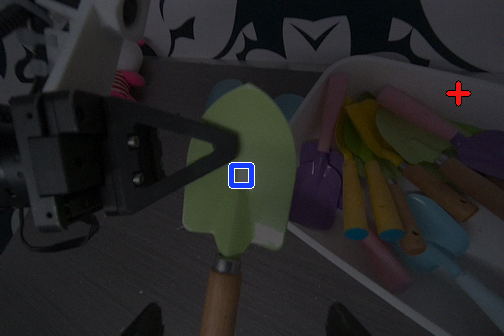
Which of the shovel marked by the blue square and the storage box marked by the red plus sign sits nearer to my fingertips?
the shovel

